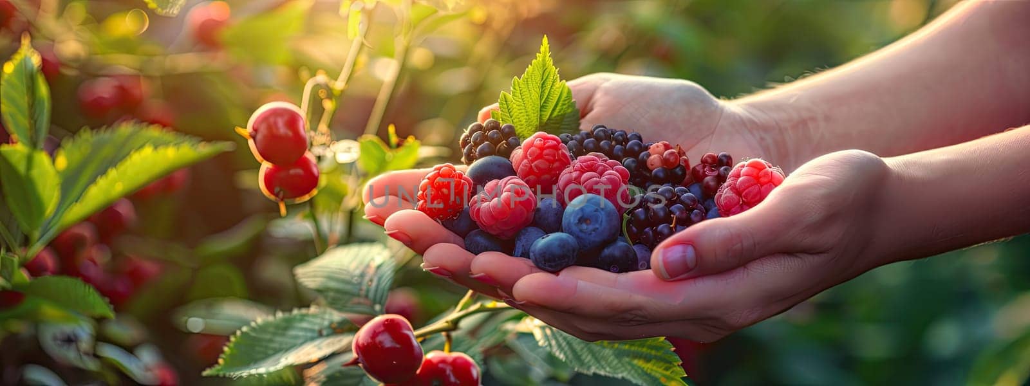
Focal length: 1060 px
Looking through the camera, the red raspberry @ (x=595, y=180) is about 32.1 centimeters away.
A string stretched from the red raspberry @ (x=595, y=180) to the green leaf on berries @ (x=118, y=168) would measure 14.0 centimeters.
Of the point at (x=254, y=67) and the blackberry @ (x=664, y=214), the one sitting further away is the point at (x=254, y=67).
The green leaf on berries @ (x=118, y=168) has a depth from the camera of 30.9 centimeters.
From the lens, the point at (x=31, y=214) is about 30.5 centimeters away.
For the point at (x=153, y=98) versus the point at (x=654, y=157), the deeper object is the point at (x=153, y=98).
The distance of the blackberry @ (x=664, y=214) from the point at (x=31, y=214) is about 18.4 centimeters.
